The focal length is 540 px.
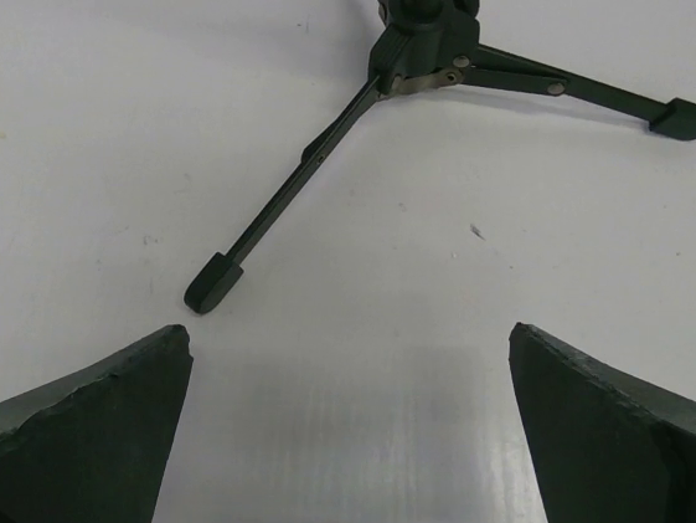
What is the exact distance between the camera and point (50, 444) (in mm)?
80

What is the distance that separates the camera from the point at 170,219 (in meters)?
0.200

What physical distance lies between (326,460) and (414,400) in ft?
0.114

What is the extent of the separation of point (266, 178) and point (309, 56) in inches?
2.35

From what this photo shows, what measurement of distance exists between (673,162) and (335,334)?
152 mm

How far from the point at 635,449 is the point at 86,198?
0.637ft

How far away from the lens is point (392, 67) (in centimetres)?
18.5

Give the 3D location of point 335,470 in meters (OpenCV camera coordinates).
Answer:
(-0.004, 0.067, 0.171)

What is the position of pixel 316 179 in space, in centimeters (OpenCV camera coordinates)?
(-1.2, -3.1, 20.7)

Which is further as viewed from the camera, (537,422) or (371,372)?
(371,372)

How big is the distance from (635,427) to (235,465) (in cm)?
12.6

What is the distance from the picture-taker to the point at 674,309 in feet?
0.628

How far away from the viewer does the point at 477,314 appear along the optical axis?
18.9 centimetres

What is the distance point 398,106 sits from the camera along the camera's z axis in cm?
21.9

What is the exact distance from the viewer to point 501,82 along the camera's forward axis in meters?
0.208

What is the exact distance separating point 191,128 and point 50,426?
15.5cm

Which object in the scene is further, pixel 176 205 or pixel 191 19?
pixel 191 19

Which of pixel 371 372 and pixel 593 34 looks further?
pixel 593 34

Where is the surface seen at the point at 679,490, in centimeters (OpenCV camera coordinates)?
(4.5, 3.1, 7.1)

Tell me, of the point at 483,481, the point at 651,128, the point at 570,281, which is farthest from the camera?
the point at 651,128

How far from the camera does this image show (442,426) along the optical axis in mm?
176

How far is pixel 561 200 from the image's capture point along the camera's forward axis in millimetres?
206

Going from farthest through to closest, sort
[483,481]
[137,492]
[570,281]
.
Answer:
[570,281], [483,481], [137,492]
